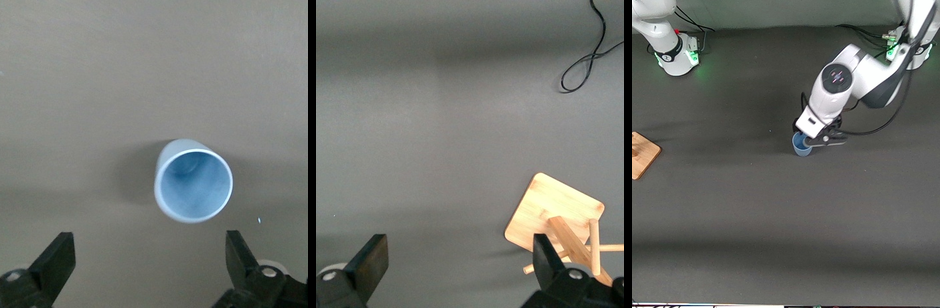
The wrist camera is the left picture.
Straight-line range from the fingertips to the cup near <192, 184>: 0.179 m.
